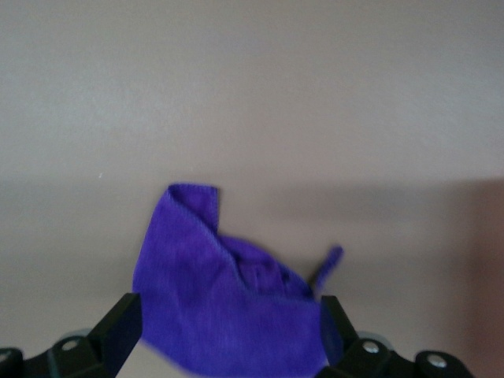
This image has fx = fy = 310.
Would the purple cloth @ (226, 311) remain out ahead of the end effector after it moves 14 centimetres forward? no
does the gripper need to shift left to line up with the purple cloth yes
Does the robot need to move its hand up or down, as its camera sees things, to point at the purple cloth? down
